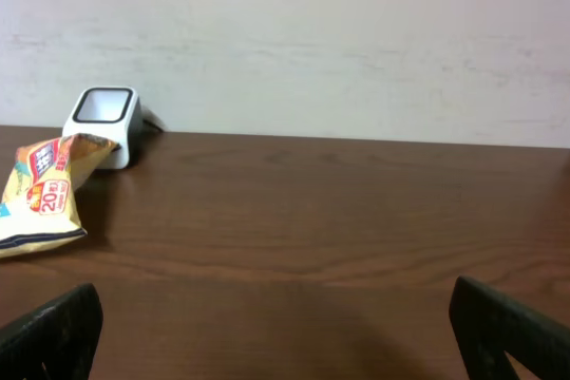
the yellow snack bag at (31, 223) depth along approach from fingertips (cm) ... 19
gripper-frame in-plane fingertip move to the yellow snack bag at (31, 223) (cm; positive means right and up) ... (-21, -8)
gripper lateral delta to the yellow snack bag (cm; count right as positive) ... -21
